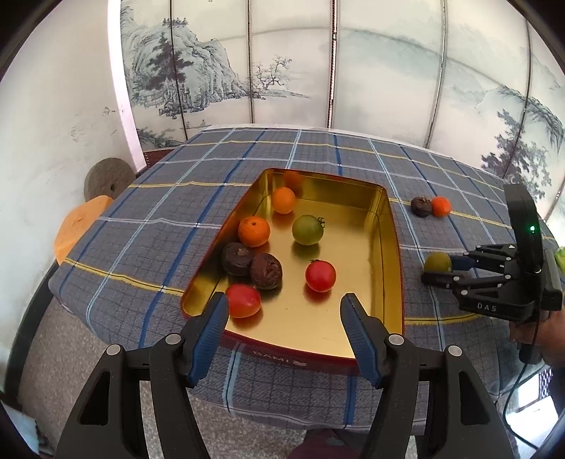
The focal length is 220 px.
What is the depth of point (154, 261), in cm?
24.4
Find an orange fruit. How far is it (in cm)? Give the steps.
Pixel: (254, 230)
Edge pixels: (237, 231), (269, 231)
Span in pixels = 269 − 237 = 32 px
Physical span ≈ 3.7 cm
Distance from the camera = focal length × physical span / span in pixels = 220 × 3.7 / 32 = 25.4 cm
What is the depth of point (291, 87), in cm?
87.3
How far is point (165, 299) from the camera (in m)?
0.206
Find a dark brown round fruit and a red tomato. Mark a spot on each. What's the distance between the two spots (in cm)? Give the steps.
Dark brown round fruit: at (265, 271), depth ≈ 20.3 cm
Red tomato: at (320, 273), depth ≈ 20.1 cm
Offset in the image plane ≈ 5.2 cm
Depth offset = 20.3 − 20.1 = 0.2 cm
Total distance = √(offset in the image plane² + depth offset²) = √(5.2² + 0.2²) = 5.2 cm
